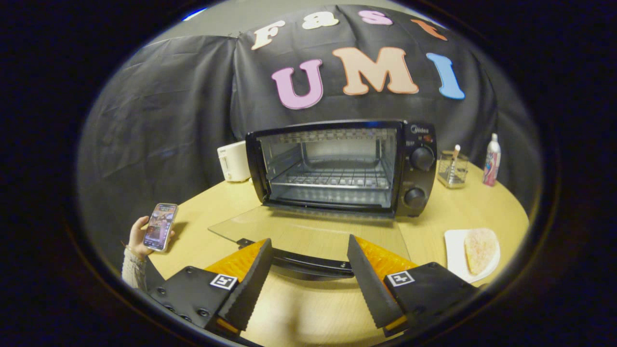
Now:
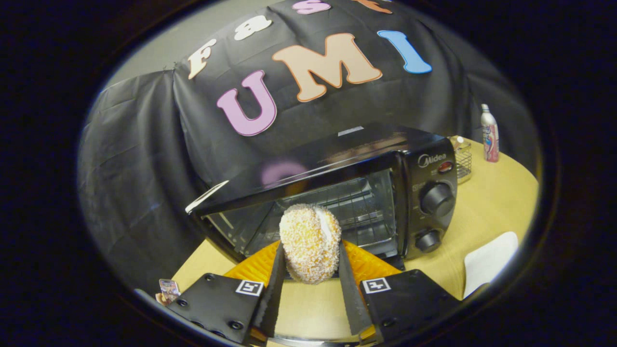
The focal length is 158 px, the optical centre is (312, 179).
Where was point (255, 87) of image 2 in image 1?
[310, 71]
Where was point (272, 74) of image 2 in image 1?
[328, 65]
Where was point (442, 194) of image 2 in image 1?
[425, 154]
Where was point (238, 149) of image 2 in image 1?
[278, 117]
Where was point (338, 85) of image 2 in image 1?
[379, 89]
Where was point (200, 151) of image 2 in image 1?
[241, 112]
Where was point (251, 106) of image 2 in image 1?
[302, 85]
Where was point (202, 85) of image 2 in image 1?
[262, 57]
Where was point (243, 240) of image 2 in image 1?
[274, 171]
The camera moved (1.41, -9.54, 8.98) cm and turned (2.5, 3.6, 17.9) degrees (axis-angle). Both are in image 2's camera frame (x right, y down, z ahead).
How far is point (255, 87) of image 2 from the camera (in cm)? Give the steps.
Match in image 1: (310, 71)
Lens distortion: too large to triangulate
Depth by eye ≈ 52.0 cm
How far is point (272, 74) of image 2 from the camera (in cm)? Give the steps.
Match in image 1: (328, 65)
Lens distortion: too large to triangulate
Depth by eye ≈ 48.2 cm
